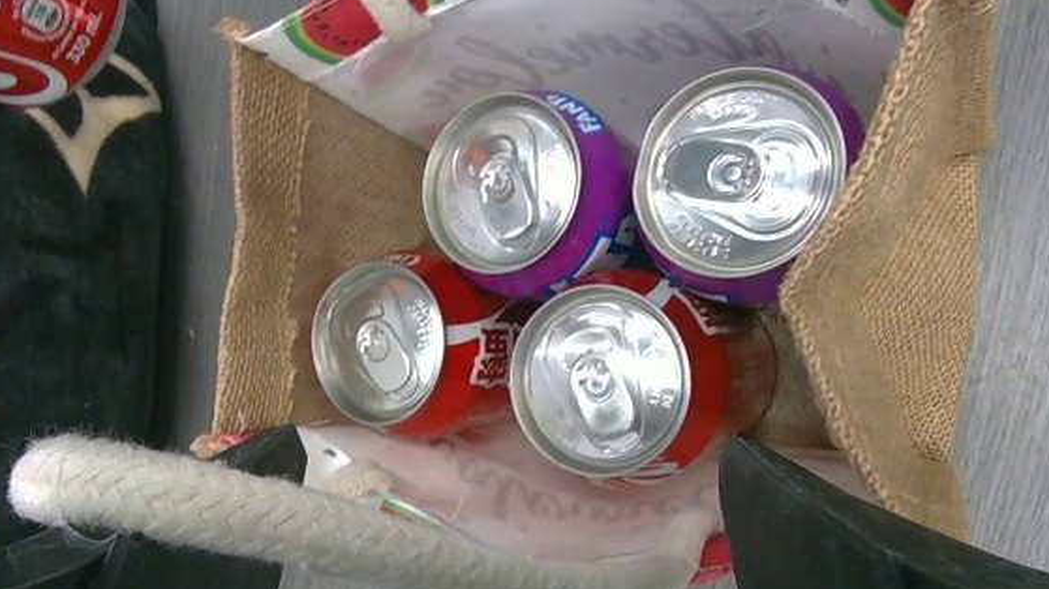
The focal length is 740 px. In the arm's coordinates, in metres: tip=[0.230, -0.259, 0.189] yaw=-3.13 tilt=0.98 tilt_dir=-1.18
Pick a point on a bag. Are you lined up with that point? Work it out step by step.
Bag: pixel (608, 8)
Spot straight below the gripper: (617, 426)
Offset right in the image ≈ -0.011 m
Offset up in the image ≈ 0.125 m
Image right, in the arm's axes = (cos(yaw), sin(yaw)) = (cos(-3.13), sin(-3.13)) = (-1.000, -0.012)
Image up, in the arm's axes = (-sin(yaw), cos(yaw)) = (0.012, -1.000)
Move = offset right × image right + offset up × image up = -0.011 × (-1.000, -0.012) + 0.125 × (0.012, -1.000) = (0.012, -0.125) m
Goal = tip + move = (0.230, -0.259) + (0.012, -0.125) = (0.242, -0.384) m
Distance to move = √(0.012² + (-0.125)²) = 0.126 m
Lined up (within 0.02 m)? 0.126 ≥ 0.02, so no
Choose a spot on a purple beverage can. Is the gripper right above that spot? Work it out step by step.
Purple beverage can: pixel (526, 173)
Spot straight below the gripper: (617, 426)
Offset right in the image ≈ -0.029 m
Offset up in the image ≈ 0.072 m
Image right, in the arm's axes = (cos(yaw), sin(yaw)) = (cos(-3.13), sin(-3.13)) = (-1.000, -0.012)
Image up, in the arm's axes = (-sin(yaw), cos(yaw)) = (0.012, -1.000)
Move = offset right × image right + offset up × image up = -0.029 × (-1.000, -0.012) + 0.072 × (0.012, -1.000) = (0.030, -0.072) m
Goal = tip + move = (0.230, -0.259) + (0.030, -0.072) = (0.260, -0.331) m
Distance to move = √(0.030² + (-0.072)²) = 0.078 m
Lined up (within 0.02 m)? 0.078 ≥ 0.02, so no
